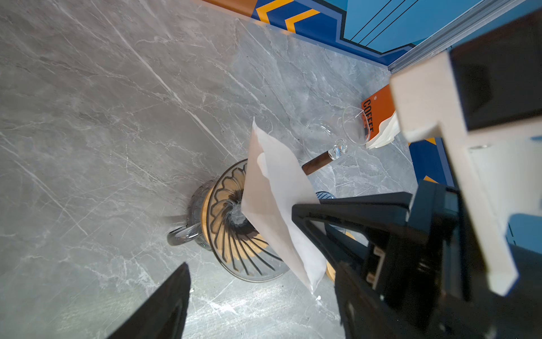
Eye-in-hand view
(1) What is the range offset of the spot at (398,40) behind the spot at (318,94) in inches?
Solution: 4.6 inches
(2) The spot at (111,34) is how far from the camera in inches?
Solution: 12.3 inches
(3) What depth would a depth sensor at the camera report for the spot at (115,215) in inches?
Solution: 10.5 inches
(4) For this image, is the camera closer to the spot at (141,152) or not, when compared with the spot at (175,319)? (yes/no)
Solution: no
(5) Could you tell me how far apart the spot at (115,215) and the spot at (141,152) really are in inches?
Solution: 3.6 inches
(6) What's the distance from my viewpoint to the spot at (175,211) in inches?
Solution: 11.8 inches
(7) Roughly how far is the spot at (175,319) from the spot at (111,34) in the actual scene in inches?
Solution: 16.2 inches
